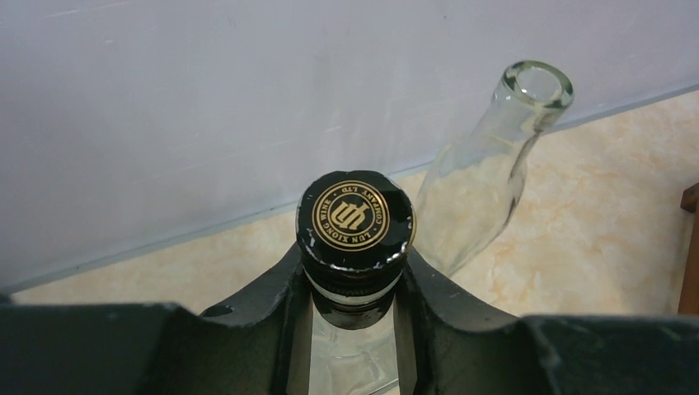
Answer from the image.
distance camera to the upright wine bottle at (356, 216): 0.09 metres
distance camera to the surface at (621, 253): 0.39 metres
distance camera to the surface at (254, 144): 0.32 metres
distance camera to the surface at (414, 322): 0.09 metres
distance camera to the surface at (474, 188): 0.19 metres
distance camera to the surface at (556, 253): 0.39 metres
